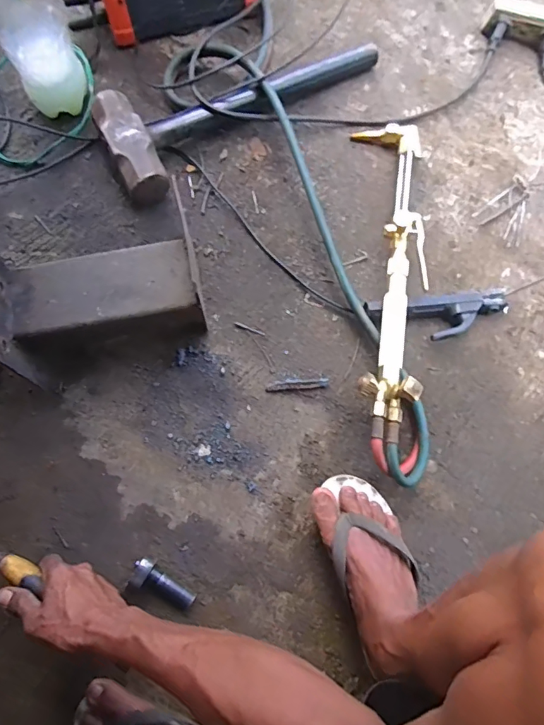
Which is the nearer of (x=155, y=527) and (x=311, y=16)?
(x=155, y=527)

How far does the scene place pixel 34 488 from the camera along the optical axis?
59.9cm

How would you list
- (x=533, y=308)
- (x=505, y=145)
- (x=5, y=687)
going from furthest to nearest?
(x=505, y=145)
(x=533, y=308)
(x=5, y=687)

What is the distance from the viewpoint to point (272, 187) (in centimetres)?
72.4

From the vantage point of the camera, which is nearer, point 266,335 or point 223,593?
point 223,593

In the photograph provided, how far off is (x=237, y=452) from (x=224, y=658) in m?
0.289

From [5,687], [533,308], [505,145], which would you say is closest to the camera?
[5,687]

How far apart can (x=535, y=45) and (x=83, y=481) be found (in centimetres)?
95.6

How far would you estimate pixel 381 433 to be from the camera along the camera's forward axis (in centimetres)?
56.1

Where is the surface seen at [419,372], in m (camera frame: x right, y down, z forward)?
(0.196, 0.015, 0.649)

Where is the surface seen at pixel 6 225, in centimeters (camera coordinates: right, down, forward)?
(-39.1, -20.0, 69.3)

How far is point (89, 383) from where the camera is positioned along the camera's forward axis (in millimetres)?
632

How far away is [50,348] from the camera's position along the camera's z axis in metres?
0.611

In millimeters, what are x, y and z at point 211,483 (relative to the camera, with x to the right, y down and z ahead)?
(-79, 159, 608)

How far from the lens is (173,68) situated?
0.736 metres

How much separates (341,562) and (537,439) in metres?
0.313

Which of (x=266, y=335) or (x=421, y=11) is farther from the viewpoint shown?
(x=421, y=11)

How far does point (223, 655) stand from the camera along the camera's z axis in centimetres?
35.3

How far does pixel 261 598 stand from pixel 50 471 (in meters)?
0.315

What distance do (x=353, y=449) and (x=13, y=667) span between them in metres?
0.493

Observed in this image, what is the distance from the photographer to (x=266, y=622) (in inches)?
22.21

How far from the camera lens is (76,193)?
0.707 m

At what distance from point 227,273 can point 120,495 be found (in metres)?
0.339
